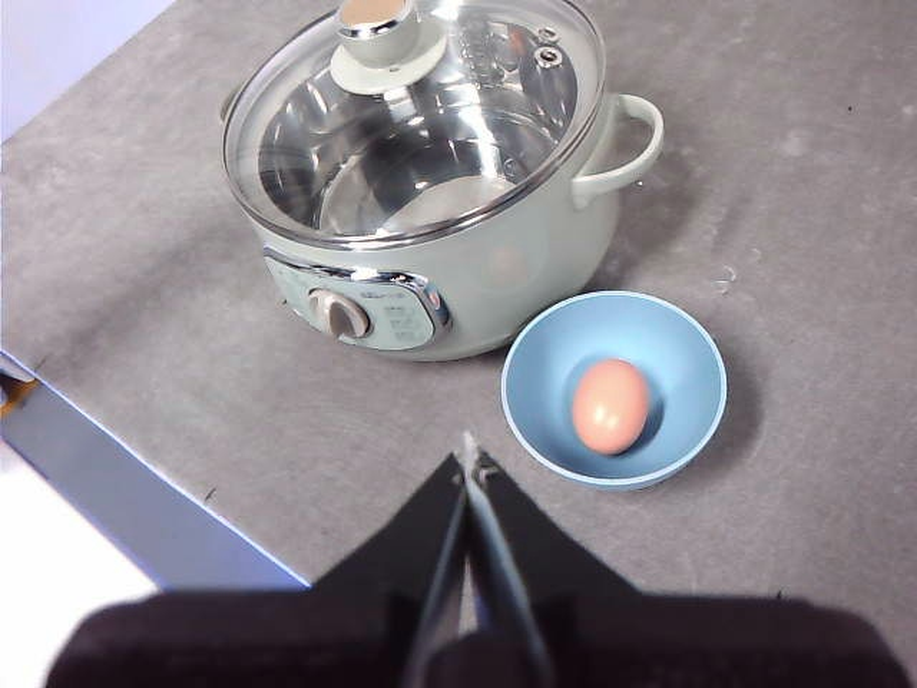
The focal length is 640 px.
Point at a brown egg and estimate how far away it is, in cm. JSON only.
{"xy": [611, 404], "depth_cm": 36.8}
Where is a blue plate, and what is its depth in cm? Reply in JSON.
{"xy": [538, 373], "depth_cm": 39.5}
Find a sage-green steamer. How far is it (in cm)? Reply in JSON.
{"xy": [429, 199], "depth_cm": 51.8}
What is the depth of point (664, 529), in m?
0.364
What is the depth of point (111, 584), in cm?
42.1
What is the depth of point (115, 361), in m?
0.516
